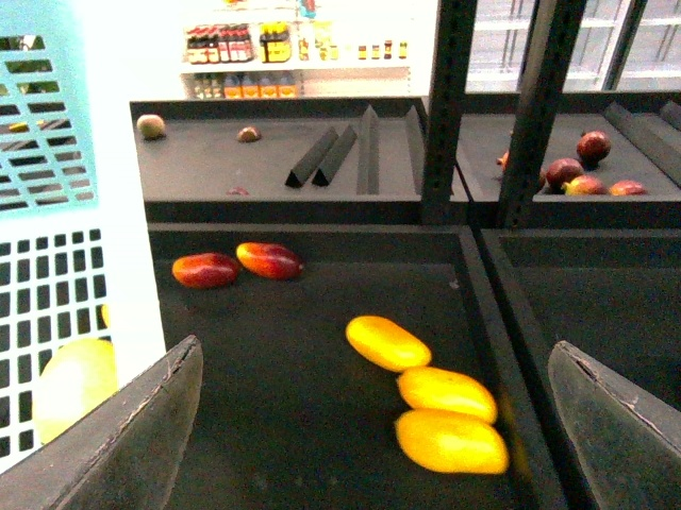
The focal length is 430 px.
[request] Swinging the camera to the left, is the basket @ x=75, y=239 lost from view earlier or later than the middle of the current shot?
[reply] Later
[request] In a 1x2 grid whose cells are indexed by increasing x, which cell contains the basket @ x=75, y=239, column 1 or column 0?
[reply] Column 0
